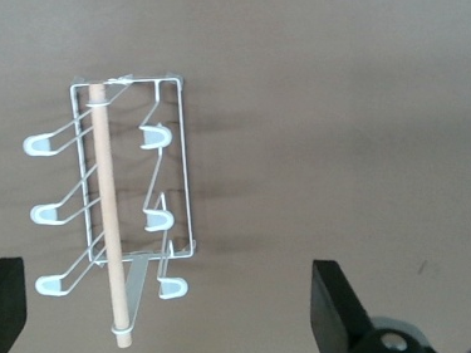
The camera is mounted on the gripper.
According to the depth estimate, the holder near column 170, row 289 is 18.3 in from the camera.
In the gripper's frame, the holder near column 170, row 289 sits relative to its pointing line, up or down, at 5.5 in down.
